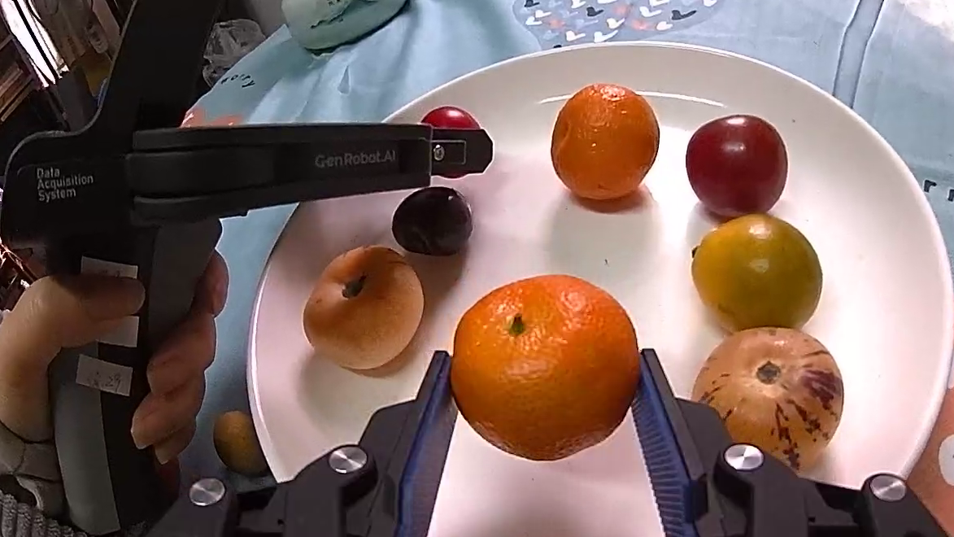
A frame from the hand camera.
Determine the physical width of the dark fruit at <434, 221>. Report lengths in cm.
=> It measures about 3.2cm.
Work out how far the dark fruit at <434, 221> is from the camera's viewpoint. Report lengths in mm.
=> It's about 192mm away.
